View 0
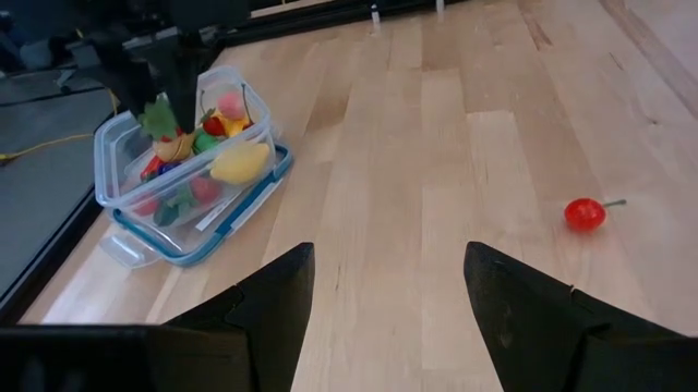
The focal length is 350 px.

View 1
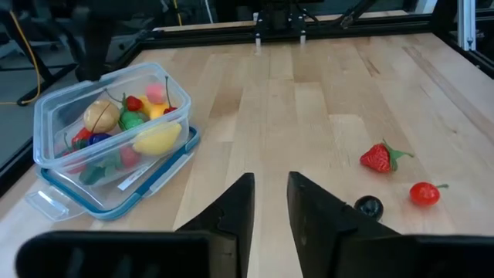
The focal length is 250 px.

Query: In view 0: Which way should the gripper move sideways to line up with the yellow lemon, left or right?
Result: left
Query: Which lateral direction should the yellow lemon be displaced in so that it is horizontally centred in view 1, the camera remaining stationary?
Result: right
